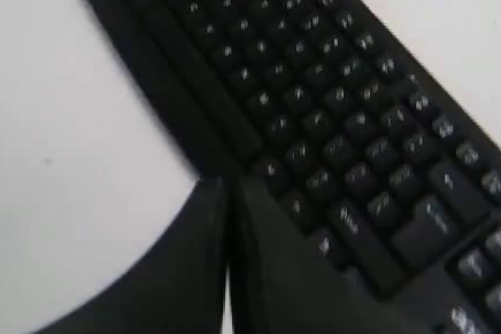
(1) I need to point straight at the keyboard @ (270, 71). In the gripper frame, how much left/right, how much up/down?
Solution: Right by 0.030 m; down by 0.034 m.
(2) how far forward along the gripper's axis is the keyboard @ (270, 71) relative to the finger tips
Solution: 0.218 m.
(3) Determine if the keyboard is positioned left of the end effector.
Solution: No.
